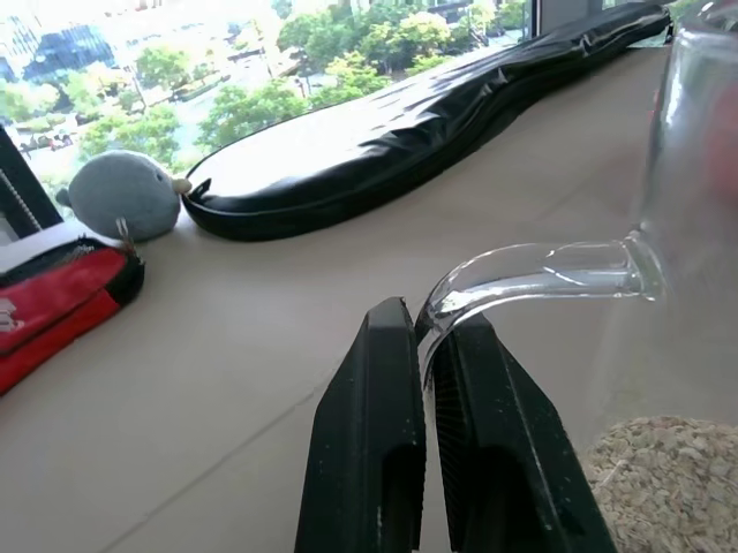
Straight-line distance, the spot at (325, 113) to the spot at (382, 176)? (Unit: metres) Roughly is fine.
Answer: Around 0.24 m.
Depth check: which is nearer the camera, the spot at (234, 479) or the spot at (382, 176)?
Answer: The spot at (234, 479).
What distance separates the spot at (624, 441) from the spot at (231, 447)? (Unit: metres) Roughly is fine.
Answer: Around 0.15 m.
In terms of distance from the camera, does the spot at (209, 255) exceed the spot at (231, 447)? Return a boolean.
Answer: True
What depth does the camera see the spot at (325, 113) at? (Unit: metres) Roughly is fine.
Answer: Around 0.56 m.
